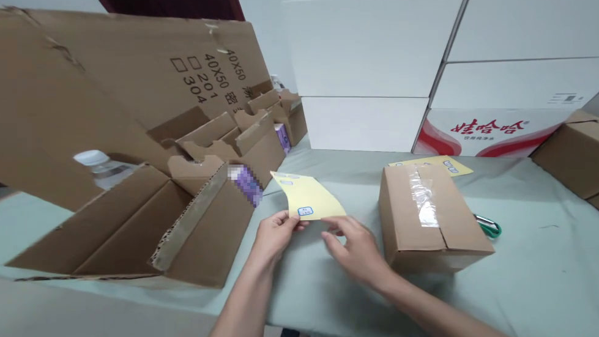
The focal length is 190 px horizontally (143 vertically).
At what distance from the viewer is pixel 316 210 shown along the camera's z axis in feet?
1.203

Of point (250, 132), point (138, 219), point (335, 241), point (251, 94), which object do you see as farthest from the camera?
point (251, 94)

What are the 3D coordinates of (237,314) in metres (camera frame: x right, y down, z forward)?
(-0.076, 0.237, 0.236)

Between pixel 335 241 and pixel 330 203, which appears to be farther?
pixel 330 203

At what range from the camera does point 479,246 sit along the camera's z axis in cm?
18.1

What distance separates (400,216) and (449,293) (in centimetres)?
19.2

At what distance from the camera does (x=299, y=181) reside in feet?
1.520

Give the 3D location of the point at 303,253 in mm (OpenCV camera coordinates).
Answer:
(6, 207, 346)

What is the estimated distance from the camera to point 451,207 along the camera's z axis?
0.764 feet

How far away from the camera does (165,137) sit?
44.1 centimetres

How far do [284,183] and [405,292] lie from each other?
33.0cm

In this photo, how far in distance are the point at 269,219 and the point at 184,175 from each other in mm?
202

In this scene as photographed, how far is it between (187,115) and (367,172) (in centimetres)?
47.2

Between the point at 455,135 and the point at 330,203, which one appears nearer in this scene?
the point at 330,203

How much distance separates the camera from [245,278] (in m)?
0.260

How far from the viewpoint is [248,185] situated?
0.479 m

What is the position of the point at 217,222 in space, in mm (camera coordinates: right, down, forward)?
(-134, 119, 343)

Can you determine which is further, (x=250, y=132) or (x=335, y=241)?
(x=250, y=132)

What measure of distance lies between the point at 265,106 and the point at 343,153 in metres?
0.340

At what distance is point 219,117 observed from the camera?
1.847ft

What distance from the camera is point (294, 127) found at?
0.718 m

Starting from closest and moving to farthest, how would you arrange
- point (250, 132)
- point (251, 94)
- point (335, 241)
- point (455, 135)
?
point (335, 241) → point (250, 132) → point (455, 135) → point (251, 94)

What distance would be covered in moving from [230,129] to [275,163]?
0.168 m
